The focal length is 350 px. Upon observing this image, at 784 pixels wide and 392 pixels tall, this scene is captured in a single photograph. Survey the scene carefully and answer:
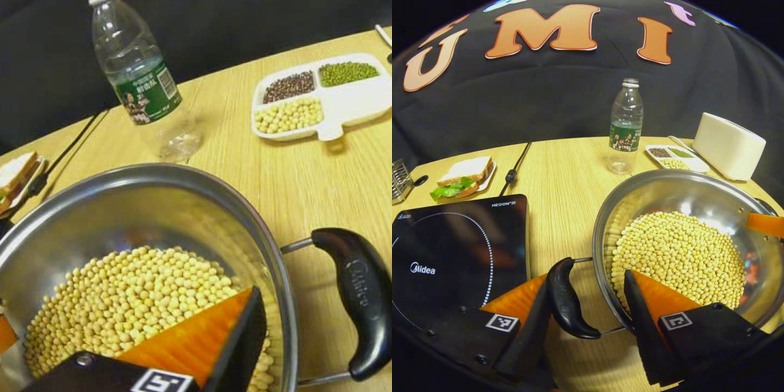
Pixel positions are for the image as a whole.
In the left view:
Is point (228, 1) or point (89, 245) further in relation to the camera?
point (228, 1)

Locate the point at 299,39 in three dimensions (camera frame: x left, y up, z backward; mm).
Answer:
(-162, 304, -507)

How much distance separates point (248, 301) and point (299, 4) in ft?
1.745

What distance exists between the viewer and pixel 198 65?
57.5 centimetres

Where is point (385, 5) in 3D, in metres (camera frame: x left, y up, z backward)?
(-0.294, 0.367, -0.425)

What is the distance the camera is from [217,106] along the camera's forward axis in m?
0.421

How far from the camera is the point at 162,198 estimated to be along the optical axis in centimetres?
23.0

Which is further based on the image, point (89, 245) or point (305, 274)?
point (89, 245)

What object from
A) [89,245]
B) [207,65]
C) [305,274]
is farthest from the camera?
[207,65]

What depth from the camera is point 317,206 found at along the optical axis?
23.2 centimetres

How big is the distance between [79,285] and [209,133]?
23.0cm

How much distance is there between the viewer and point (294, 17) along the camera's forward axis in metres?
0.480

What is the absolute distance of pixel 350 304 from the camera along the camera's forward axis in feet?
0.373

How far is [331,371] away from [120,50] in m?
0.319

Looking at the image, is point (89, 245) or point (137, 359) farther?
point (89, 245)

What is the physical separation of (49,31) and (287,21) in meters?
0.464

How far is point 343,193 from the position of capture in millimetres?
228

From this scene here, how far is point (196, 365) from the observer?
0.100m

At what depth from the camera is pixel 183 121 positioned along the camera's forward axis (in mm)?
351

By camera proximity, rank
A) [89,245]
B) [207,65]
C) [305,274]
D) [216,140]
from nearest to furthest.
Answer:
[305,274] → [89,245] → [216,140] → [207,65]

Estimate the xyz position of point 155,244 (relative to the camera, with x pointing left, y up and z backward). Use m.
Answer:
(0.033, -0.042, -0.260)

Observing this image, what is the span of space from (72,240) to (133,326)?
0.096 meters

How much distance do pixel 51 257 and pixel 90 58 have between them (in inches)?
18.82
